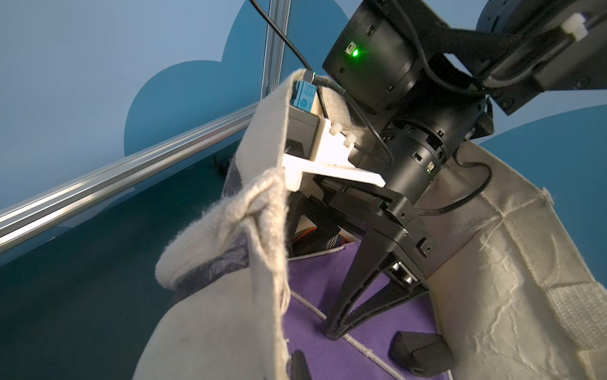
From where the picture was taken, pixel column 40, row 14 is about 26 cm away.
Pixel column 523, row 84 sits 17 cm from the camera.
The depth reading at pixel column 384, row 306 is 16 cm.
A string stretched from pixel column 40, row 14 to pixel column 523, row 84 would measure 45 cm.
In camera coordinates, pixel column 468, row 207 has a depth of 21 cm.
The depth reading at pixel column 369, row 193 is 16 cm.
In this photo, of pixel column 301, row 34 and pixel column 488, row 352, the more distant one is pixel column 301, row 34.
